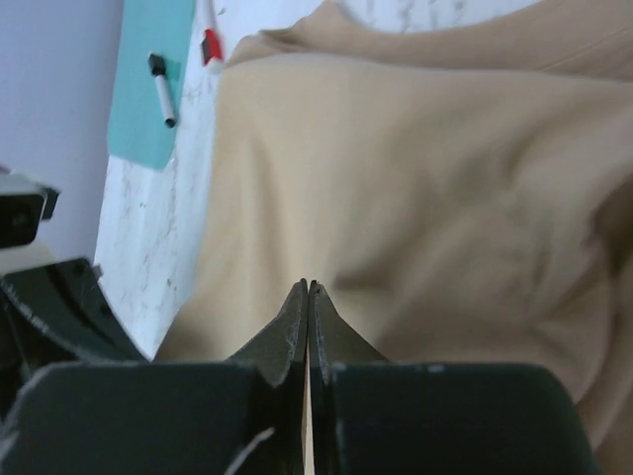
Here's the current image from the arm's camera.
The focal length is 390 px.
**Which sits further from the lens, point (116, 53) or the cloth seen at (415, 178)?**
Point (116, 53).

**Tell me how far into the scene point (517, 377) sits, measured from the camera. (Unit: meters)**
0.033 m.

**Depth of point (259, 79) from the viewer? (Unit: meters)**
0.195 m.

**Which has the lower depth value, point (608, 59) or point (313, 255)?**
Point (608, 59).

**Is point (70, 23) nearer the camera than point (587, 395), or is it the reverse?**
Point (587, 395).

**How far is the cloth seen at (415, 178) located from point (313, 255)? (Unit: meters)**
0.059 m.

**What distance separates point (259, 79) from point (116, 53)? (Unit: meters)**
0.500 m.

